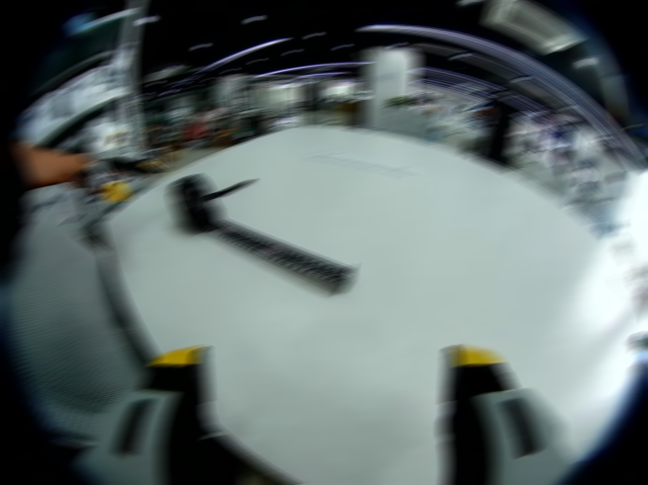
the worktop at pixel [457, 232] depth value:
30.5 cm.
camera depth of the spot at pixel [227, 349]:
16.8 cm.
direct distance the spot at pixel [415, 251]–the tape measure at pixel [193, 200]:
33.2 cm.
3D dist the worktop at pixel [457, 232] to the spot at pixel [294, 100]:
634.5 cm.
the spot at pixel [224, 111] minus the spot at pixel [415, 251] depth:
355.8 cm.
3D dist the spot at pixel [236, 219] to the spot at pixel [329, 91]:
648.4 cm.
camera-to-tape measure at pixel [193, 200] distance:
27.4 cm.
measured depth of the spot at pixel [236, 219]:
32.9 cm.
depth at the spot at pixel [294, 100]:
493.0 cm.
